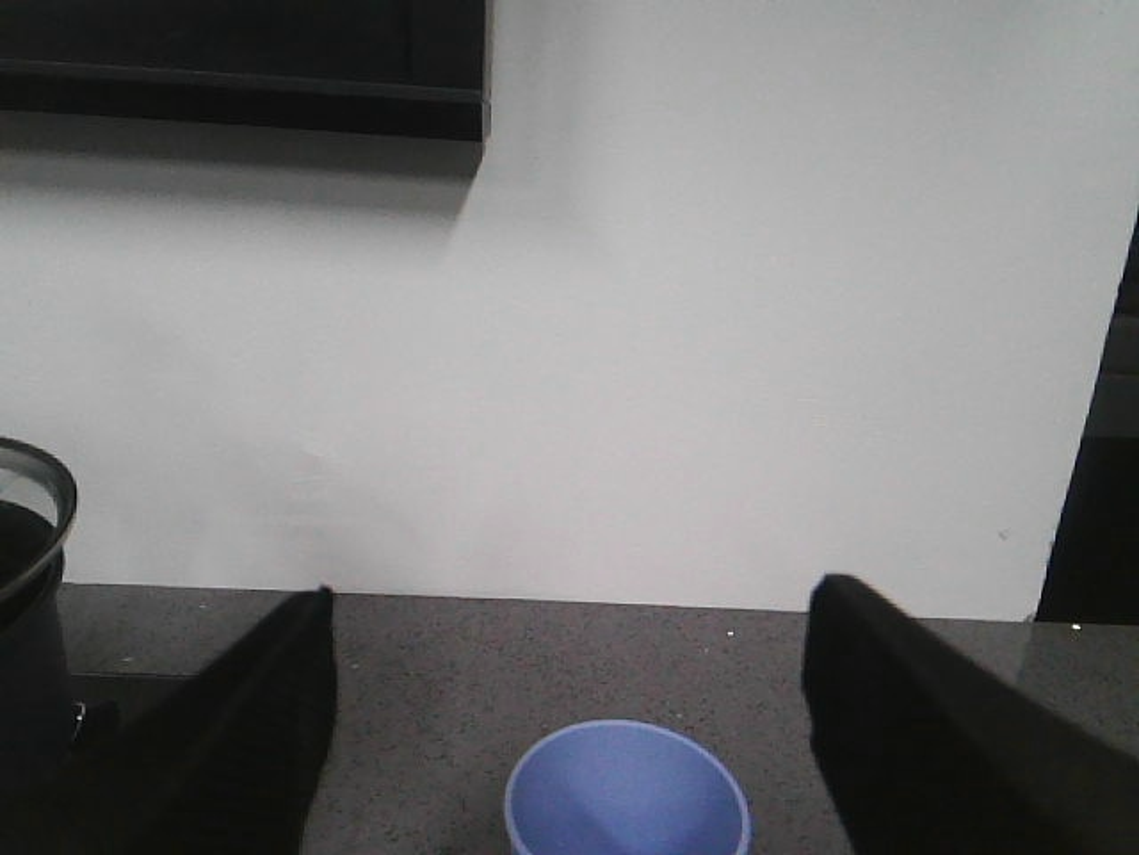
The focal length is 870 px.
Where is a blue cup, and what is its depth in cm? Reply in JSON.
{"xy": [625, 793], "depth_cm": 33.4}
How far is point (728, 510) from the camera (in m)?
0.572
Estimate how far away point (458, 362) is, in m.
0.534
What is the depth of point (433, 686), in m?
0.509
